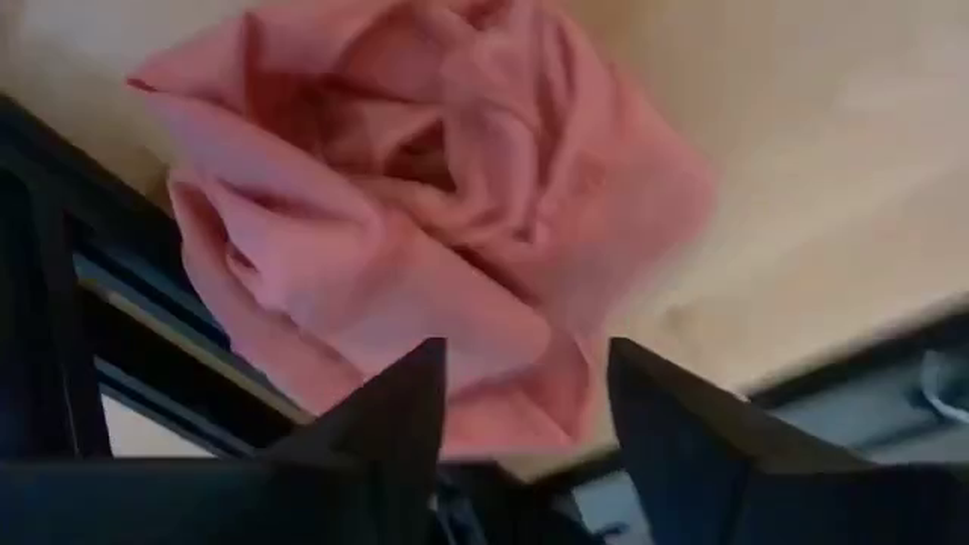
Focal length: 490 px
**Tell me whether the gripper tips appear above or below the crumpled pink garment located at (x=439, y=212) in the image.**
below

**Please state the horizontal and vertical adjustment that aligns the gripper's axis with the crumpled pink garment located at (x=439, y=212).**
left: 0.9 inches / up: 1.2 inches

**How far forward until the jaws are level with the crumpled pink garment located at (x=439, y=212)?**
about 0.8 inches

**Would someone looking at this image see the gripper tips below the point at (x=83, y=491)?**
no

